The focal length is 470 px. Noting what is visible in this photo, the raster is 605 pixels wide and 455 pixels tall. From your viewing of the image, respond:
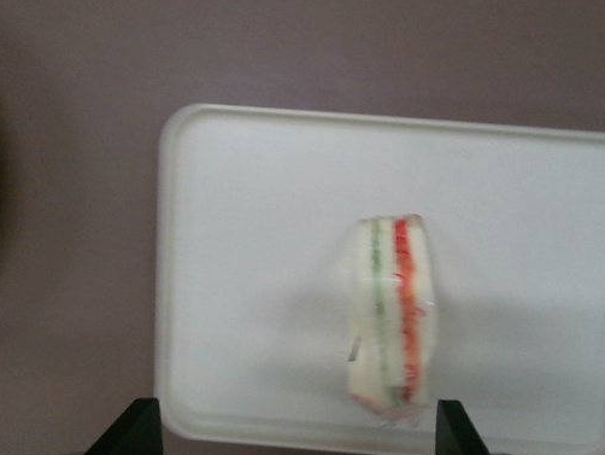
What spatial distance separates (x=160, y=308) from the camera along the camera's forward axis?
38.4 cm

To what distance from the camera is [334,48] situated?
35.8 centimetres

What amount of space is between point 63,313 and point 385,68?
323mm

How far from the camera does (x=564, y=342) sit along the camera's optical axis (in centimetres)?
35.2

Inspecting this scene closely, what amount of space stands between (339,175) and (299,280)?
8.8 cm

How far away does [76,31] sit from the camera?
0.378 m

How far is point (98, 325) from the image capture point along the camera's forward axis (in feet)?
1.283

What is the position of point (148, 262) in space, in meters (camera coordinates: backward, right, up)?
(-0.383, -0.123, -0.029)

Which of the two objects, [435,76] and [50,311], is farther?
[50,311]

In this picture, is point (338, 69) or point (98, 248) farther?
point (98, 248)

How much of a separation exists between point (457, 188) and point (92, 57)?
298 millimetres

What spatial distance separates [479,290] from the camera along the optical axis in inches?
14.05

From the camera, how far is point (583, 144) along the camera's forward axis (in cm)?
34.3

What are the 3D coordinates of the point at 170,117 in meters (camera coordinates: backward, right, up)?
(-0.374, -0.101, 0.084)

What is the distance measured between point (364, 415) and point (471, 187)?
0.203 m

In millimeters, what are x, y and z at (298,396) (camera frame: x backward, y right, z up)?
(-377, -3, -139)

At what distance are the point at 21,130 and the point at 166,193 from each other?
124mm

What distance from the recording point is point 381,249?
0.346 m

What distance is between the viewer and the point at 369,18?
1.163 feet

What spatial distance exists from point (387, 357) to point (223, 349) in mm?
134
